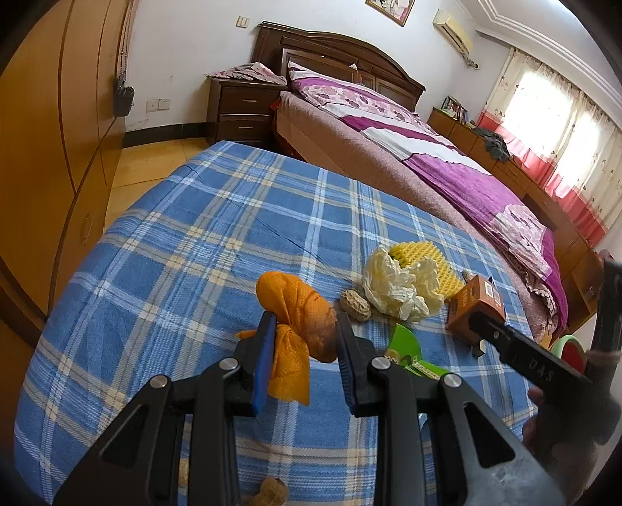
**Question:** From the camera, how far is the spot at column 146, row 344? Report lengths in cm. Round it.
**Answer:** 12

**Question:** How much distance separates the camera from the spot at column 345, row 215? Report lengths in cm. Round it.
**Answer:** 28

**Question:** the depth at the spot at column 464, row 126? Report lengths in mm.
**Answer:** 2308

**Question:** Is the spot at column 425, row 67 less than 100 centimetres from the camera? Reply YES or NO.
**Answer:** NO

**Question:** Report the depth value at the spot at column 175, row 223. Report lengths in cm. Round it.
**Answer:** 19

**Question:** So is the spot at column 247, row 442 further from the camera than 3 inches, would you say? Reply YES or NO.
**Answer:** YES

